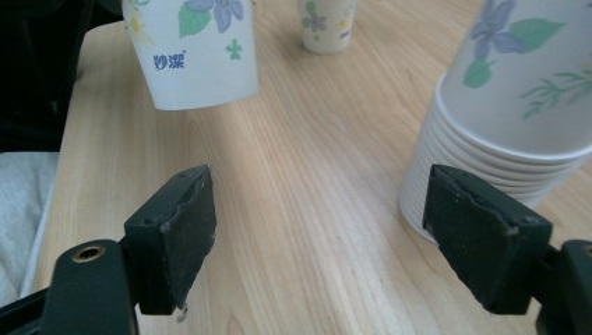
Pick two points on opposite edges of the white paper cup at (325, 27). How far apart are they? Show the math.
Real span ≈ 5.2 cm
Endpoints: (302, 27), (351, 27)
Span in the image = 351 − 302 = 49 px
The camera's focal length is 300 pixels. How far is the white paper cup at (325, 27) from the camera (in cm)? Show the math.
Distance = focal length × real span / span in the image = 300 × 5.2 / 49 = 31.8 cm
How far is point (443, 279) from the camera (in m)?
0.185
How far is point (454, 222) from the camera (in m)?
0.084
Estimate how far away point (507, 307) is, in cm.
7.1
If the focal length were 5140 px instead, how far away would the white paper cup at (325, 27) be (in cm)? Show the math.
Distance = focal length × real span / span in the image = 5140 × 5.2 / 49 = 545.5 cm
